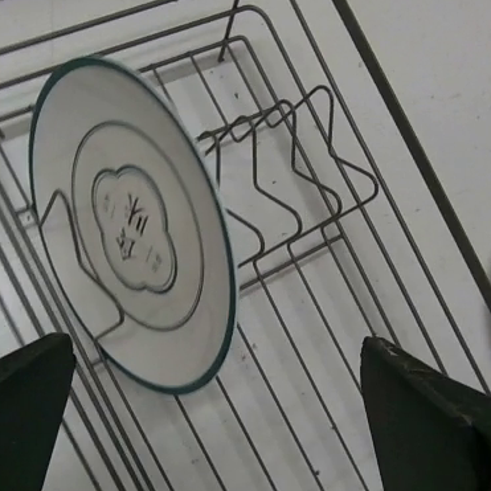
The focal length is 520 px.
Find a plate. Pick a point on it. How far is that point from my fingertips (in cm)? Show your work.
Where the fingertips would meet: at (213, 348), depth ≈ 14.9 cm
Plate: at (126, 199), depth ≈ 27.5 cm
Forward = object depth - fingertip depth = 27.5 - 14.9 = 12.6 cm
Right of the fingertips ≈ -5.1 cm
Down from the fingertips ≈ -6.5 cm
Total distance = √(forward² + right² + down²) = √(12.6² + (-5.1)² + (-6.5)²) = 15.1 cm
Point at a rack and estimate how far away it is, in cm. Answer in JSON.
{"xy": [237, 489], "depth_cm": 37.0}
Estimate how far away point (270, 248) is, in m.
0.40
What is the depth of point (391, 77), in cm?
45.1
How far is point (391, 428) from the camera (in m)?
0.12
